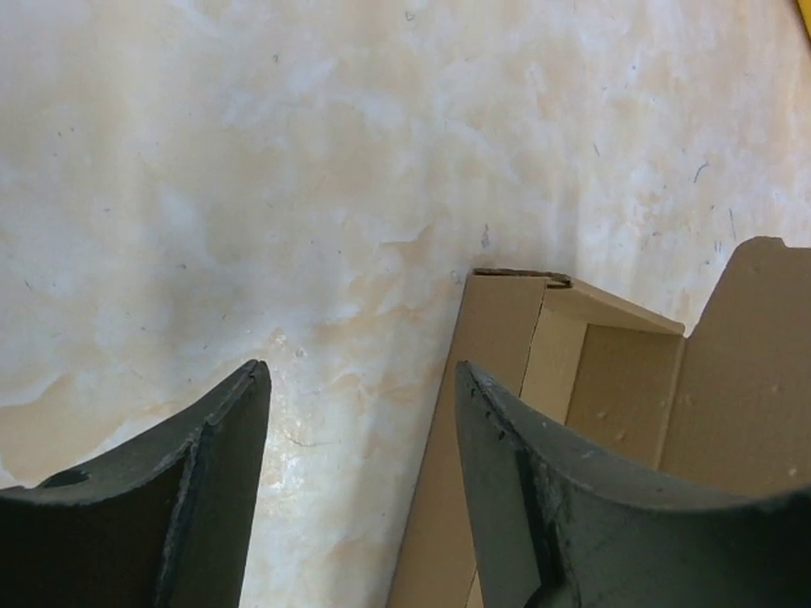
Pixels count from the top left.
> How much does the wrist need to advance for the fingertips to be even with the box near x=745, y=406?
approx. 3.3 centimetres
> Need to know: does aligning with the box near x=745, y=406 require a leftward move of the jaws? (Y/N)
N
